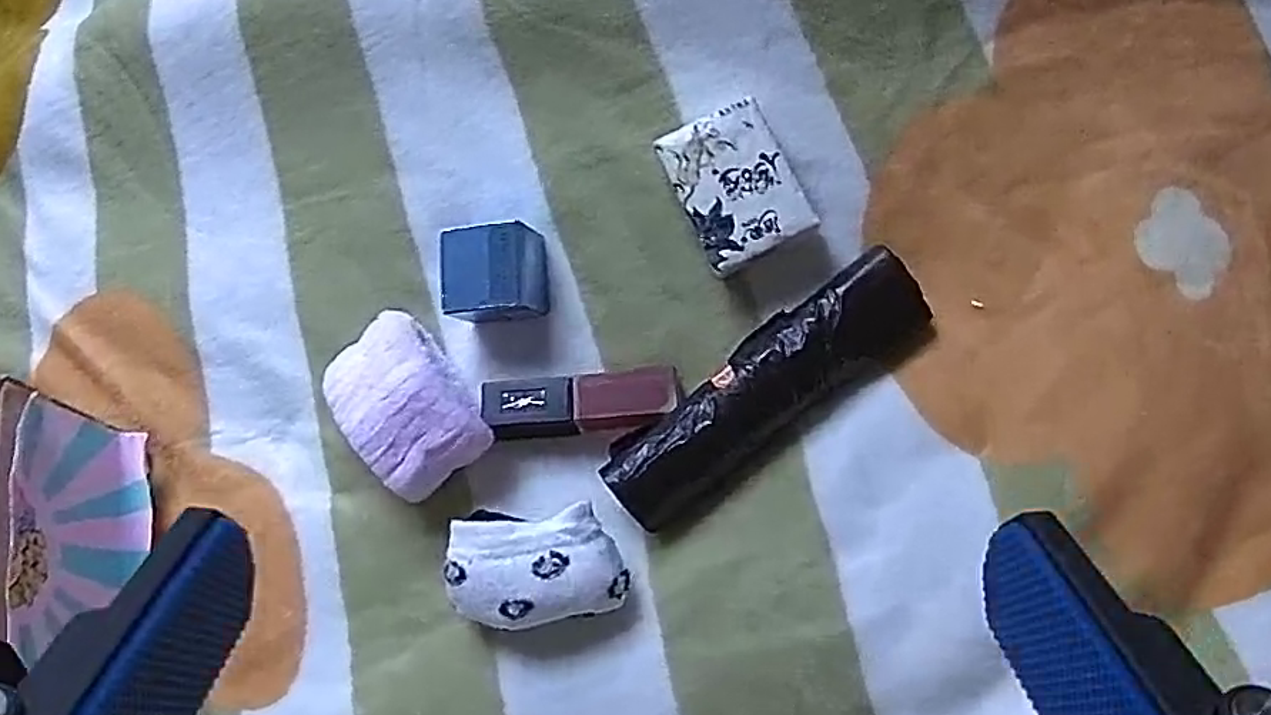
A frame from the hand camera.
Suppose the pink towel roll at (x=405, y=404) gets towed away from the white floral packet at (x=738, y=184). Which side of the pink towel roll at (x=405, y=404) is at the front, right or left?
left

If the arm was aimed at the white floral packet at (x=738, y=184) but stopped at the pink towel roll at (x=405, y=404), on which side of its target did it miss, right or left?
left

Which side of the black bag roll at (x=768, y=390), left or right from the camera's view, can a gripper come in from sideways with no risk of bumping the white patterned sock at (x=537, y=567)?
right

